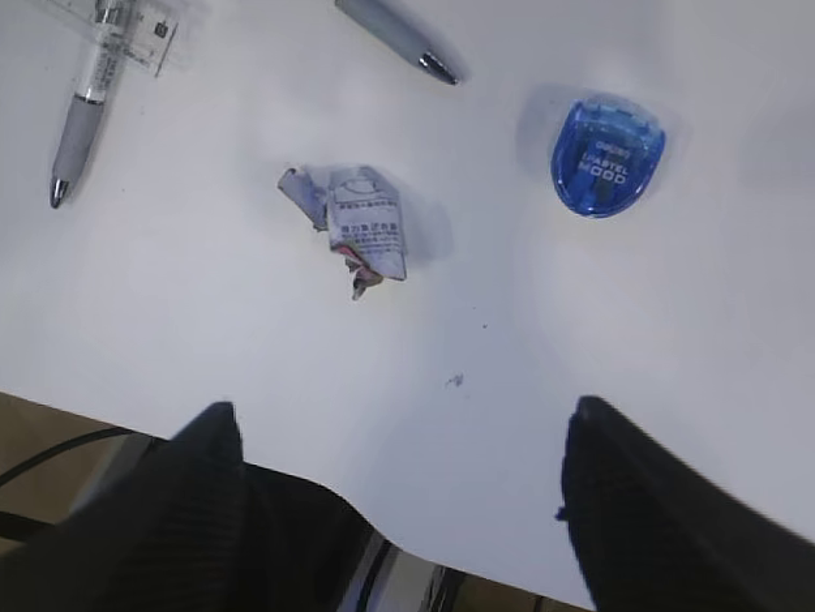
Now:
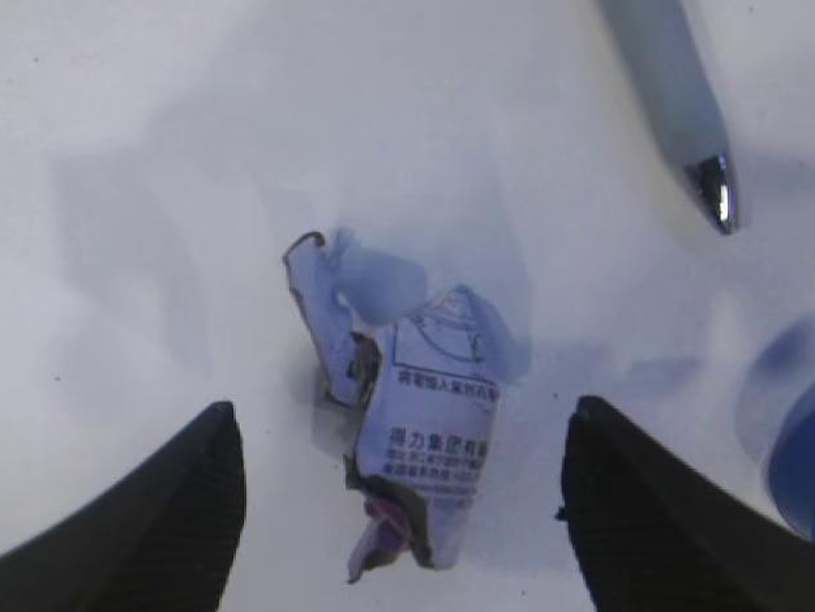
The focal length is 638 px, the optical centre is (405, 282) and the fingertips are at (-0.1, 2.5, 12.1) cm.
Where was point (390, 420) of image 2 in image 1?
[339, 224]
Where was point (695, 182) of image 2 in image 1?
[427, 66]
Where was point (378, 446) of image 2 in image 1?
[337, 235]
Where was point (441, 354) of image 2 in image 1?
[358, 193]
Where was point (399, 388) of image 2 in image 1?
[341, 211]
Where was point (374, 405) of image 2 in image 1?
[330, 221]
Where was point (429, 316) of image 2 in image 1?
[349, 180]
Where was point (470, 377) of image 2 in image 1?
[376, 198]
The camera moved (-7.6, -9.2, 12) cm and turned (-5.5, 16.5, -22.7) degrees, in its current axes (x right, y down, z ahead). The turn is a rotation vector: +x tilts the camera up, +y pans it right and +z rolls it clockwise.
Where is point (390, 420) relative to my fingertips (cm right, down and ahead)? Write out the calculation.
Same point in image 1: (339, 224)
Lens distortion: small
With the camera's turn undone = (339, 224) rotated by (5.5, -16.5, 22.7) degrees = (188, 95)
Shift in y = 95 - 420 = -325 px
Pixels from centre = 95 - 282 = -187 px
Depth = (focal length * move down - pixels from centre * move ahead) / shift = (638 * (-9.2) - (-187) * 12) / (-325) = (-5869.6 - (-2244)) / (-325) = -3625.6 / (-325) = 11.2 cm
Right of the camera = (x - centre x) * depth / focal length = (390 - 405) * 11.2 / 638 = -0.3 cm
Down from the camera = (y - centre y) * depth / focal length = (420 - 282) * 11.2 / 638 = 2.4 cm
Offset = (right, down, depth) - fingertips = (-0.3, 2.4, 11.2) - (-0.1, 2.5, 12.1) = (-0.2, -0.1, -0.9) cm
If I closed now, would that point be between the fingertips? yes
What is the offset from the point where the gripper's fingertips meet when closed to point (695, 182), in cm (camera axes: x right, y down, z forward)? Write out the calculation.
Same point in image 1: (427, 66)
Lens distortion: small
With the camera's turn undone = (427, 66) rotated by (5.5, -16.5, 22.7) degrees = (342, -17)
Shift in x = 342 - 695 = -353 px
Pixels from centre = 342 - 405 = -63 px
Depth = (focal length * move right - pixels from centre * move ahead) / shift = (638 * (-7.6) - (-63) * 12) / (-353) = (-4848.8 - (-756)) / (-353) = -4092.8 / (-353) = 11.6 cm
Right of the camera = (x - centre x) * depth / focal length = (695 - 405) * 11.6 / 638 = 5.3 cm
Down from the camera = (y - centre y) * depth / focal length = (182 - 282) * 11.6 / 638 = -1.8 cm
Offset = (right, down, depth) - fingertips = (5.3, -1.8, 11.6) - (-0.1, 2.5, 12.1) = (5.4, -4.3, -0.5) cm
If I closed now, would that point be between the fingertips? no
